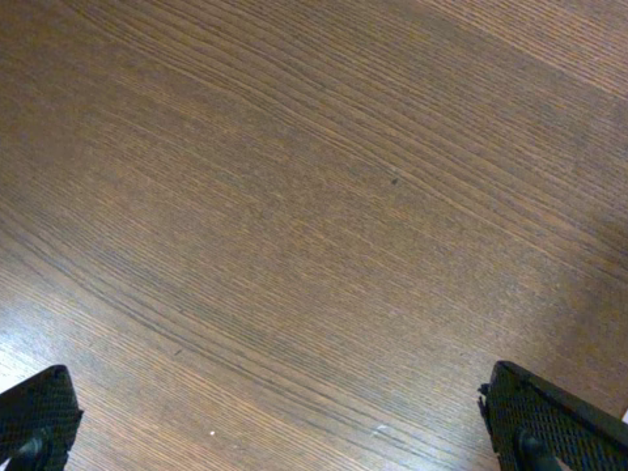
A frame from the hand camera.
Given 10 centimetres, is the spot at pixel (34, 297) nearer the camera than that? No.
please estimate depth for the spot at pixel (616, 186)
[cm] 27.6
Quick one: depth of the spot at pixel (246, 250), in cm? 27.9
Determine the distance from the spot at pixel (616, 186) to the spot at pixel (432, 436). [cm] 19.7
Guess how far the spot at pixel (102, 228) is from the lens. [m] 0.280
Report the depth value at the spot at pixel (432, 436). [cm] 28.2
